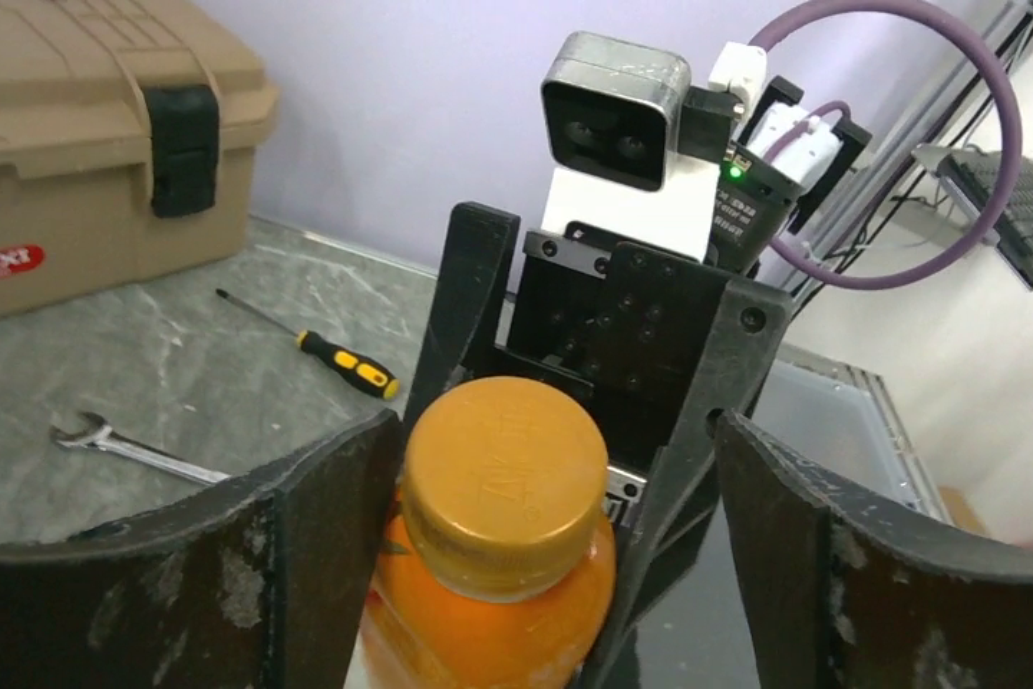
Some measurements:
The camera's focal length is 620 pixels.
Question: Does the orange cap seen at 505,445 have a width below 3.4in?
Answer: yes

Question: On the screen, which way vertically is the orange-labelled bottle seen at 488,603 from the orange cap seen at 505,445? Up or down?
Answer: down

